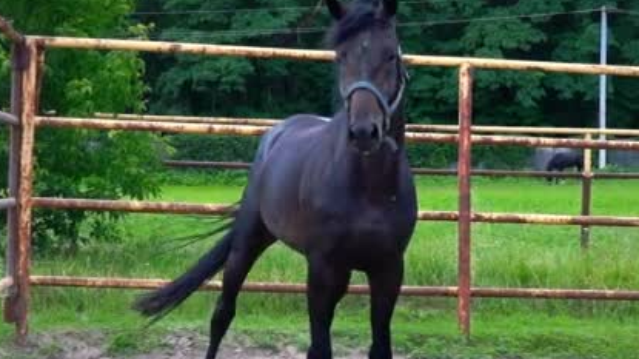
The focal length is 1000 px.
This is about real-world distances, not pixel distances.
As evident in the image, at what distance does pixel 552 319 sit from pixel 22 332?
305 centimetres

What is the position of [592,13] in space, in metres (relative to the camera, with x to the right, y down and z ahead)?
(9.58, -5.85, 35.31)

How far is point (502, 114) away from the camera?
3374 cm

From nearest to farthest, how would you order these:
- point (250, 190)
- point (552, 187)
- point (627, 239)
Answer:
point (250, 190), point (627, 239), point (552, 187)

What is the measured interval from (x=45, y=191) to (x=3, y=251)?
1.68 feet

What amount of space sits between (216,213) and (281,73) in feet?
91.0

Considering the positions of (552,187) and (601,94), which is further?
(601,94)

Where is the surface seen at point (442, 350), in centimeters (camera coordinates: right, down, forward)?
(64, 89, 519)

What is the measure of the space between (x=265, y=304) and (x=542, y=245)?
3.44 metres

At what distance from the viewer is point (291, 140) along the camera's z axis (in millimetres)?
4670

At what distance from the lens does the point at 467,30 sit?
116 feet

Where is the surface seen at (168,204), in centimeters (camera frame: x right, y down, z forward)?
(-83, 13, 544)

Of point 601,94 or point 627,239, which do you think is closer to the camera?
point 627,239

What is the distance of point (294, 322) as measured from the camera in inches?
224

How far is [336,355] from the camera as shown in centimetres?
517

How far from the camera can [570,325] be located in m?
5.81

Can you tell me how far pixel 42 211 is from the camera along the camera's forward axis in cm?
697

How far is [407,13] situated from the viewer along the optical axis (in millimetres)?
36138

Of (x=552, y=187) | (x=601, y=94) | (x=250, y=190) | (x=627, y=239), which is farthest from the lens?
(x=601, y=94)

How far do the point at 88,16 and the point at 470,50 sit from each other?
28475 mm

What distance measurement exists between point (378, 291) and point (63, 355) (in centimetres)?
193

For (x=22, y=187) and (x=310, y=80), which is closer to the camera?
(x=22, y=187)

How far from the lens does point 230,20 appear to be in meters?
36.2
